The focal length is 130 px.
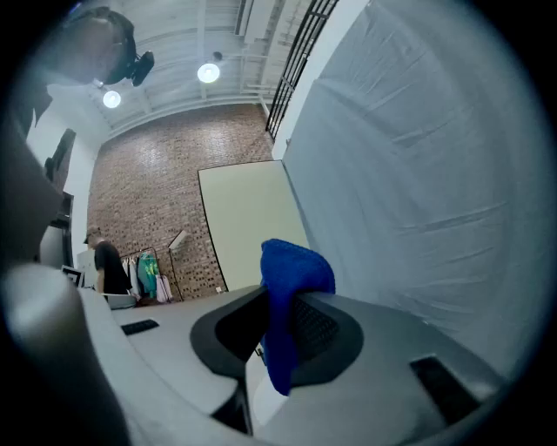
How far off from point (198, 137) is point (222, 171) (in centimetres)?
274.9

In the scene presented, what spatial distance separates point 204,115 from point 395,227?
4.682 m

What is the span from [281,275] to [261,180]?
1.236 metres

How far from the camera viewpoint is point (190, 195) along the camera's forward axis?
2427mm

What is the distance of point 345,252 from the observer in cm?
80.9

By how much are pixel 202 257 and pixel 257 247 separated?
182.9 centimetres

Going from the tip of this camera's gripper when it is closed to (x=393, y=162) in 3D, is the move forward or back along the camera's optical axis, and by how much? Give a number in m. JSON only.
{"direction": "forward", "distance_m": 0.288}

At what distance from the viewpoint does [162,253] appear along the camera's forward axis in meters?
2.033

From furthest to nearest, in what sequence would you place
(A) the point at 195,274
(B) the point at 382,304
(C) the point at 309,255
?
(A) the point at 195,274 > (B) the point at 382,304 > (C) the point at 309,255

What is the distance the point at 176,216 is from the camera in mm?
2265

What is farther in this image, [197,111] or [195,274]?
[197,111]

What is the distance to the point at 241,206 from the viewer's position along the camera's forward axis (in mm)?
1122

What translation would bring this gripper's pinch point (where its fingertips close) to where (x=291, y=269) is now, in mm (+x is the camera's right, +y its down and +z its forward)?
(16, -14, -9)

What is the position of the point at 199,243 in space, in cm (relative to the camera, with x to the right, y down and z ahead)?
(-156.9, 47.1, 231.6)

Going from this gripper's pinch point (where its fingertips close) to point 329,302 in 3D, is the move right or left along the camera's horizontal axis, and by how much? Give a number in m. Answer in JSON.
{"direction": "right", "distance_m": 0.037}

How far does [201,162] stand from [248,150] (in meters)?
1.171

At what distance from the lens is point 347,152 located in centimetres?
58.6

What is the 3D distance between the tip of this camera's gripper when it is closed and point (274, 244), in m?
0.032

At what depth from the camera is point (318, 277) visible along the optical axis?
0.096m

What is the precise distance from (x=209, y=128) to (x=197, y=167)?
4.173 feet

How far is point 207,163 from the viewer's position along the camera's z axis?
104.87 inches

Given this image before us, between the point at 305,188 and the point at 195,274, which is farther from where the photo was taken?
the point at 195,274

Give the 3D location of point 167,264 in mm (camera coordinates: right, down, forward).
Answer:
(-2196, 879, 2028)

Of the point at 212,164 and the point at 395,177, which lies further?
the point at 212,164

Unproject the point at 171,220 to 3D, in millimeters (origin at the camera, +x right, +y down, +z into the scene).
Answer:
(-2207, 28, 2214)

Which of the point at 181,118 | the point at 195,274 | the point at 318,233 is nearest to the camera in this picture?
the point at 318,233

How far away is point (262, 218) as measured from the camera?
117.2 cm
